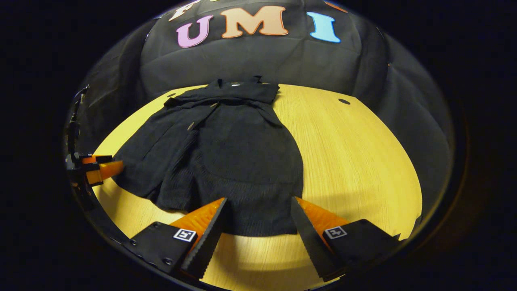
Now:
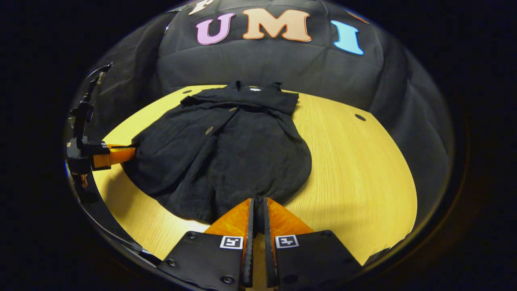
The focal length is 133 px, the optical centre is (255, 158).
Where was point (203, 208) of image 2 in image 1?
[183, 196]
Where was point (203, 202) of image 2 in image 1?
[183, 191]
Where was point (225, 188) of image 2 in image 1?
[207, 177]
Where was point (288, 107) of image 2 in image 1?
[267, 97]
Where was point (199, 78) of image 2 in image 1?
[183, 80]
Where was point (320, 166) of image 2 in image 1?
[303, 149]
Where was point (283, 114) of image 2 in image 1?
[263, 103]
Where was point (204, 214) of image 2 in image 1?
[184, 202]
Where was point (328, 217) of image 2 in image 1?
[318, 199]
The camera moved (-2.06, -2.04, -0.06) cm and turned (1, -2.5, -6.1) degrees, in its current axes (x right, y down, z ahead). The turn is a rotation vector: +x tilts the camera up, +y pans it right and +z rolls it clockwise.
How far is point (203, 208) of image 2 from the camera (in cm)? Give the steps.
Match in image 1: (183, 196)
Lens distortion: too large to triangulate
Estimated depth ≈ 14.0 cm
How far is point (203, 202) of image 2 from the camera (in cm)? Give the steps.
Match in image 1: (183, 191)
Lens distortion: too large to triangulate
Estimated depth ≈ 14.6 cm
